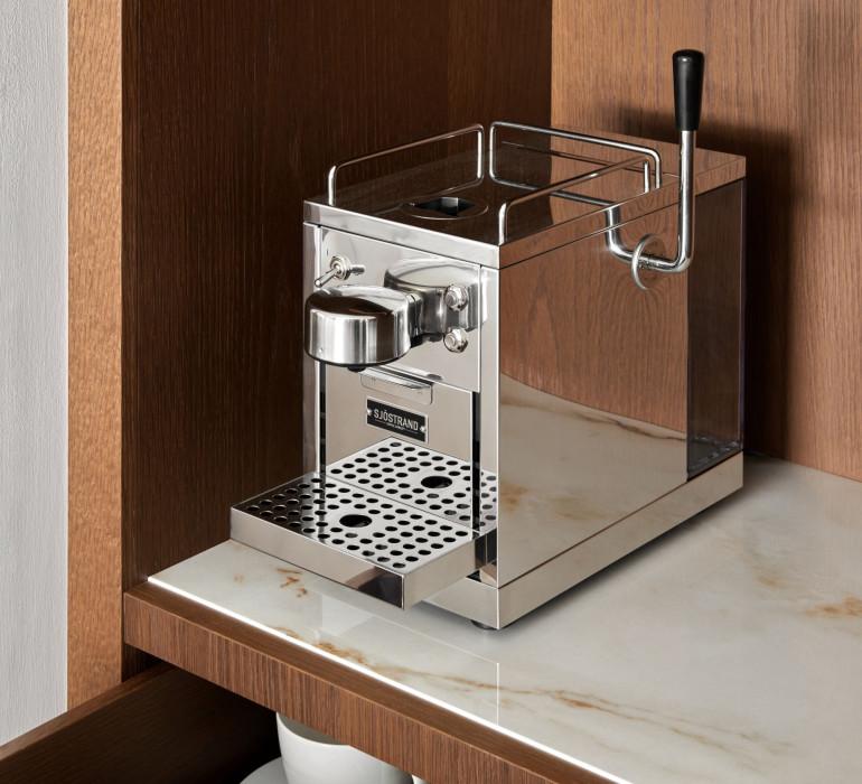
Before I go further, how long is the machine top panel at pixel (509, 190) in meters?

0.30 meters.

How much length does the chrome lever arm have in meters?

0.16 meters.

Between the chrome lever arm at pixel (687, 143) and the sjöstrand logo plate at pixel (396, 420), how far is it in meters?

0.26 meters.

